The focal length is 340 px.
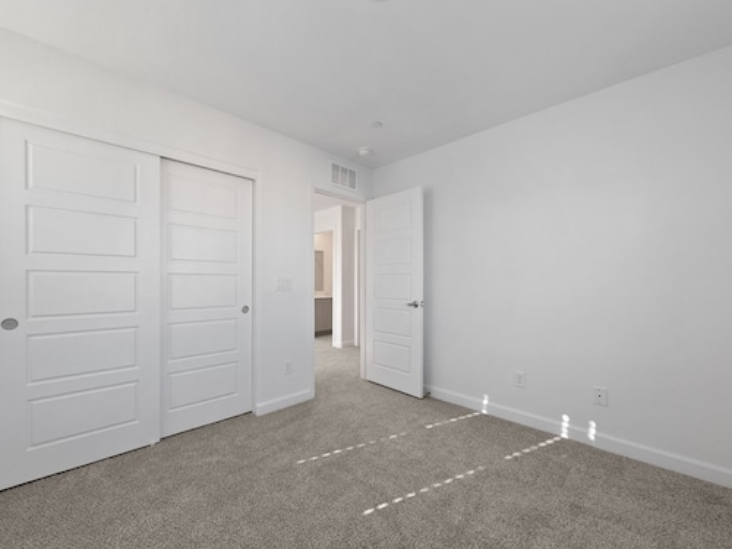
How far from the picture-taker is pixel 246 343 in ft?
9.84

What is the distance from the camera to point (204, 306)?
2750mm

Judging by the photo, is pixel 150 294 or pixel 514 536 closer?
pixel 514 536

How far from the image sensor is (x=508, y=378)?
305 centimetres

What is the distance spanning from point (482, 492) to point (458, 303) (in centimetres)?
180

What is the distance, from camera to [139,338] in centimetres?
234

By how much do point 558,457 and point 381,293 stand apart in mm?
2224

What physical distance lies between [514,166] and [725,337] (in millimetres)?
1827

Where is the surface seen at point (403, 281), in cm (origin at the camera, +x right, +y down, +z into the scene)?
(39, 9, 373)

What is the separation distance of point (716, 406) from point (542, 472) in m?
1.09

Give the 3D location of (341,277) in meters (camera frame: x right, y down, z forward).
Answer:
(-0.48, 0.07, 6.54)

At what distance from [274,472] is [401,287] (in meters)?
2.21

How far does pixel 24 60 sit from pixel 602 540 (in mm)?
3919

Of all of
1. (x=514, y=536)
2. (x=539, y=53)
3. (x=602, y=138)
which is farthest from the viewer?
(x=602, y=138)

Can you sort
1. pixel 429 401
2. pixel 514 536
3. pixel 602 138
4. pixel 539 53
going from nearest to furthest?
pixel 514 536
pixel 539 53
pixel 602 138
pixel 429 401

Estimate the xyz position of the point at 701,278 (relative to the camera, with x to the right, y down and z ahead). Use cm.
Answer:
(205, 3, 220)

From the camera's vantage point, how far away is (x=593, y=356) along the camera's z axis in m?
2.60

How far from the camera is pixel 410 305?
3622 mm

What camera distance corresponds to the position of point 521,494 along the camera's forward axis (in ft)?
6.31

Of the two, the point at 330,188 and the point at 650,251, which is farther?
the point at 330,188

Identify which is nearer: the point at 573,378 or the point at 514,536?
the point at 514,536

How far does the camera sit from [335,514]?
1694 mm

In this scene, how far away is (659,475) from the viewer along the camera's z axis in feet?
7.13
